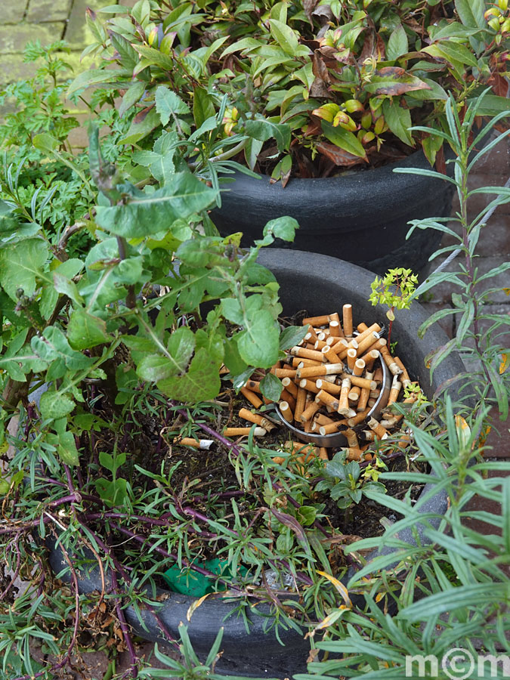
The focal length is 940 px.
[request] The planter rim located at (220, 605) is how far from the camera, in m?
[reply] 0.585 meters
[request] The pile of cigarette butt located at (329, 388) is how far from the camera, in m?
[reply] 0.706 meters
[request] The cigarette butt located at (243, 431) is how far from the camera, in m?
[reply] 0.691 meters
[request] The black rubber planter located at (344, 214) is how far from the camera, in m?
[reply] 0.784 meters
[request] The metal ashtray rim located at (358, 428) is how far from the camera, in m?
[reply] 0.695 meters
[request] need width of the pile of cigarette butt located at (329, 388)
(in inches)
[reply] 4.4 inches
